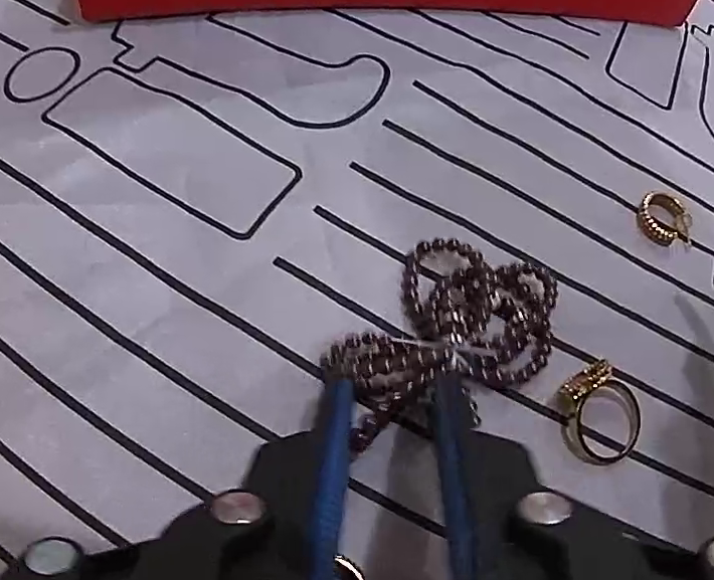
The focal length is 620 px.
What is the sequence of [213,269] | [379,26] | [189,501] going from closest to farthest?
1. [189,501]
2. [213,269]
3. [379,26]

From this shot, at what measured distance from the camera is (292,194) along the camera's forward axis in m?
0.158

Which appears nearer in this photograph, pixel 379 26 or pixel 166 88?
pixel 166 88

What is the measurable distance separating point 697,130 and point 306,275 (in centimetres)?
15.3

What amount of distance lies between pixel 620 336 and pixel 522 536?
0.090m

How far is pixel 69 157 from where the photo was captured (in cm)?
15.3

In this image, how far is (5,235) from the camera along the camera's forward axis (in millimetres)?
140

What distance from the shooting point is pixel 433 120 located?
176 millimetres

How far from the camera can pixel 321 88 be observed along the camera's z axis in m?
0.176

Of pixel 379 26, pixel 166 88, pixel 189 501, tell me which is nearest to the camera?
pixel 189 501

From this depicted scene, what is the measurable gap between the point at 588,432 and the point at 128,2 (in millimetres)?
185

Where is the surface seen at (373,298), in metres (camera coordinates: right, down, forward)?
(0.004, 0.002, 0.147)

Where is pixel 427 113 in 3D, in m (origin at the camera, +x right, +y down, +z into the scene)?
(0.021, -0.052, 0.177)

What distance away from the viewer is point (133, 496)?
0.386 ft

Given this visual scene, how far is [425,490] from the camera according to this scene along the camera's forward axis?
0.127 metres

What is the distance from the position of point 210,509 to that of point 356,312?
7.0 centimetres

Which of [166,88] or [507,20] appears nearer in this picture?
[166,88]

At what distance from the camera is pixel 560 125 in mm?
183

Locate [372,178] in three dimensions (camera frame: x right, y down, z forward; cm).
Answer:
(0.4, -3.0, 16.4)

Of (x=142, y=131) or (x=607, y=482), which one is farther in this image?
(x=142, y=131)

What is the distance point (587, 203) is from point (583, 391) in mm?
60

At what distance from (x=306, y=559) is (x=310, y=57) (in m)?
0.150

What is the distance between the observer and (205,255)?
14.6 cm
